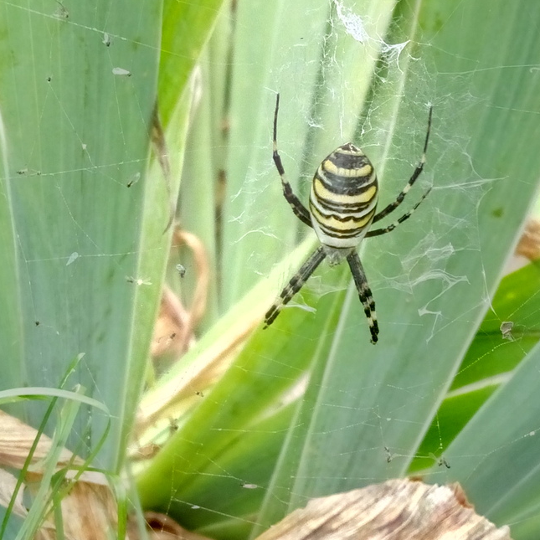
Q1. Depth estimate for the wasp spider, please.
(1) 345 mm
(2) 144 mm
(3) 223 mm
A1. 3

